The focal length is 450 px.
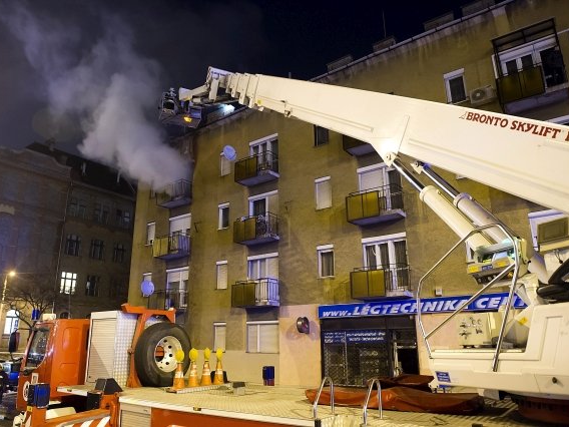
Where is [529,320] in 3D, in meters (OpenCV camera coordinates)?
(2.43, 1.06, 4.53)

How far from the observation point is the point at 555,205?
444cm

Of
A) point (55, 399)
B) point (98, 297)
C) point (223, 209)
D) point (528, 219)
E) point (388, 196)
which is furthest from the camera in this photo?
point (98, 297)

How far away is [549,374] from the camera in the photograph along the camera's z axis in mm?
3969

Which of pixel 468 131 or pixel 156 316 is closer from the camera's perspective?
pixel 468 131

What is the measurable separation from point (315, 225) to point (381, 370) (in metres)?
6.99

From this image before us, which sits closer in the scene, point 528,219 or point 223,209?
point 528,219

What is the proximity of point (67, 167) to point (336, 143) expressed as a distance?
3415 centimetres

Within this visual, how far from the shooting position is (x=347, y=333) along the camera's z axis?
1924 centimetres

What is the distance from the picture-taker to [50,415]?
7.57 m

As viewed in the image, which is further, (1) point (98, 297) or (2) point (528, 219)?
(1) point (98, 297)

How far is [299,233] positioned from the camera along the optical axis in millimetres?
21771

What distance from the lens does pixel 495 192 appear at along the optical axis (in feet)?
54.6

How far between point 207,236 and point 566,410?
73.7 ft

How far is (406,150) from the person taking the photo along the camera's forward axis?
19.8 ft

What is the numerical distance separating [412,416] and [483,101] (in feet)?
51.2

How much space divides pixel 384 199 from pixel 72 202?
120 feet

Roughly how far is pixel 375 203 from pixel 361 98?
12394 millimetres

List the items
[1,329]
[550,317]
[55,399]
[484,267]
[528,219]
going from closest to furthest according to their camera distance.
[550,317] < [484,267] < [55,399] < [528,219] < [1,329]

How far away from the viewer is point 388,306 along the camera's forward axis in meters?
18.3

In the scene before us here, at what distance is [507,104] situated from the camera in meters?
16.6

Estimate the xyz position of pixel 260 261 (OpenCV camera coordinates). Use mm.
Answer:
(-1207, 2429, 22994)

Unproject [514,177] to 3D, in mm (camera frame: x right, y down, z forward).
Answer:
(2405, -372, 4774)
